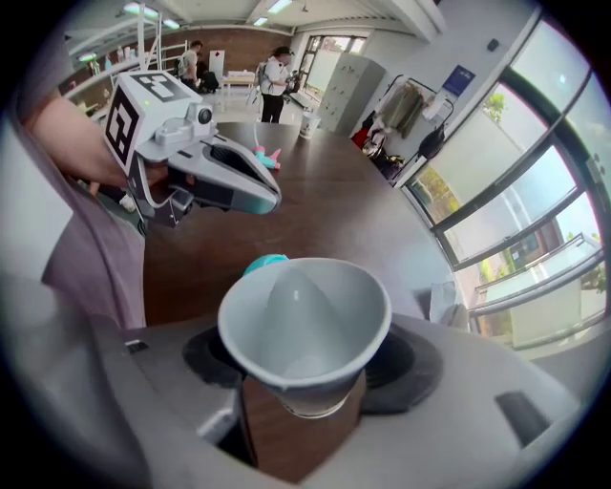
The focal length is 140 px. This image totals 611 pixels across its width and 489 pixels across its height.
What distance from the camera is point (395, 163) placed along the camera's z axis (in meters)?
1.748

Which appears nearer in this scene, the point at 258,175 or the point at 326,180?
the point at 258,175

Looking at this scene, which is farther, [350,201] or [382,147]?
[382,147]

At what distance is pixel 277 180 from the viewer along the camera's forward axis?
14.13 inches

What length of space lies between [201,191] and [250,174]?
0.178ft

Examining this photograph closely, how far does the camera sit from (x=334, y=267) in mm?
105

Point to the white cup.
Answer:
(304, 325)

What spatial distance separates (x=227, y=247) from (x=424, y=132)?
2552 millimetres

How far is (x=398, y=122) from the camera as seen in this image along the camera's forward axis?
4.865ft

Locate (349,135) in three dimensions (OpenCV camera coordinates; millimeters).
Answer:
(898, -2244, 2641)

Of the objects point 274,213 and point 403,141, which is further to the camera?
point 403,141

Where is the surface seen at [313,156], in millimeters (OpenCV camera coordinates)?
(19, -293, 466)

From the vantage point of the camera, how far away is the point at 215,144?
0.129m

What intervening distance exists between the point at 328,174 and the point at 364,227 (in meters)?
0.210

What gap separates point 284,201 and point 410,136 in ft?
7.966

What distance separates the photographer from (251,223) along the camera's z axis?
0.281 meters

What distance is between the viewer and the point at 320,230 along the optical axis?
32.6 cm

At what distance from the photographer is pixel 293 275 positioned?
106 mm
